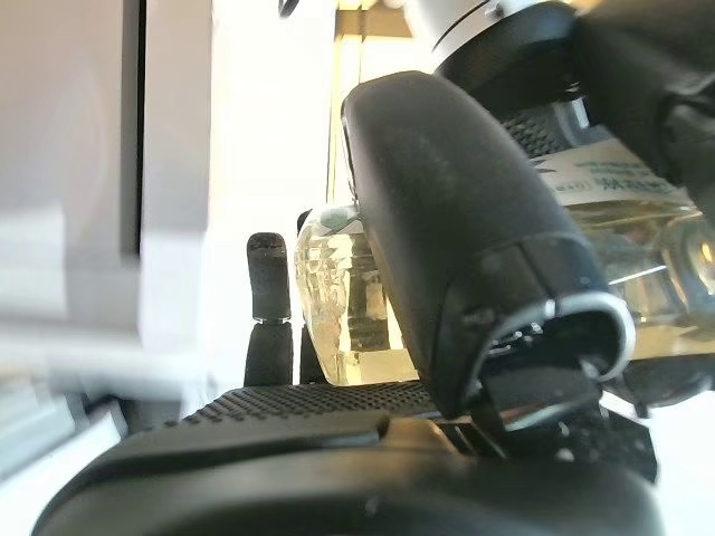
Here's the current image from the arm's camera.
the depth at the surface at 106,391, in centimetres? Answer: approximately 30.8 cm
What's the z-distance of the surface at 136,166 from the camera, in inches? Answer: approximately 9.2 in
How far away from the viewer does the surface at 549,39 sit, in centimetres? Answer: approximately 12.2 cm
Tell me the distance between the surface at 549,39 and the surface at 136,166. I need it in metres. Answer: approximately 0.245 m
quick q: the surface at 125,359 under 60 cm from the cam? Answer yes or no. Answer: yes
